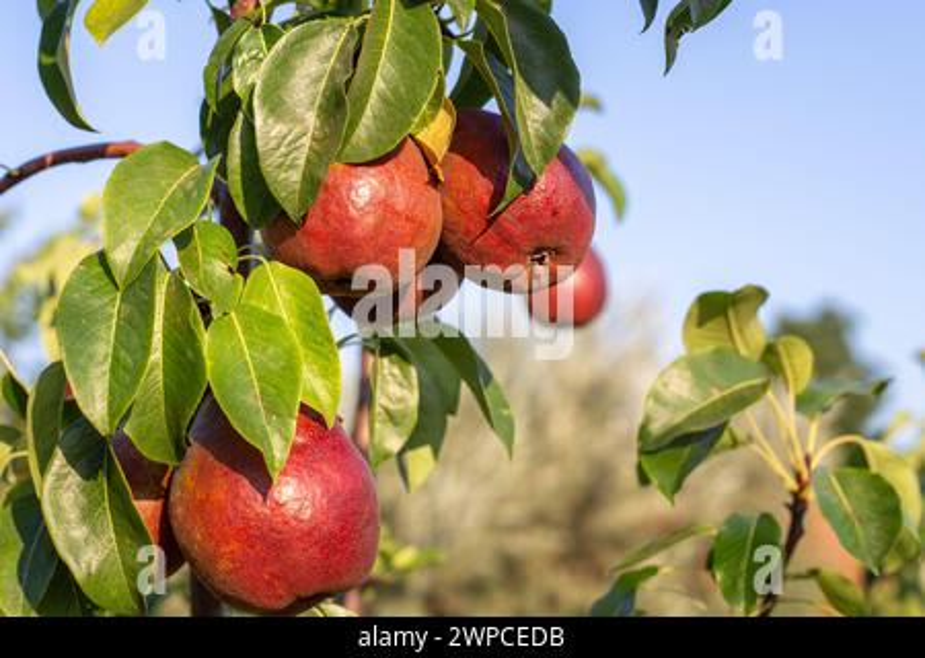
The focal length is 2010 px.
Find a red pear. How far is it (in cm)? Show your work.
Location: (274, 515)
Edge pixels: (173, 482), (377, 550)
Size in pixels = sqrt((377 - 173)**2 + (550 - 482)**2) = 215 px
Actual size ~ 7.7 cm
Distance from the camera = focal length * actual size / size in pixels = 2010 * 7.7 / 215 = 72.0 cm
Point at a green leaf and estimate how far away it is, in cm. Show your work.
Location: (303, 110)
Edge pixels: (286, 212), (319, 21)
Size in pixels = sqrt((319 - 286)**2 + (212 - 21)**2) = 194 px
Actual size ~ 6.8 cm
Distance from the camera = focal length * actual size / size in pixels = 2010 * 6.8 / 194 = 70.5 cm
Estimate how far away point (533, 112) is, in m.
0.716
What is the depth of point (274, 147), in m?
0.696
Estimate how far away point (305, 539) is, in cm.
71.8
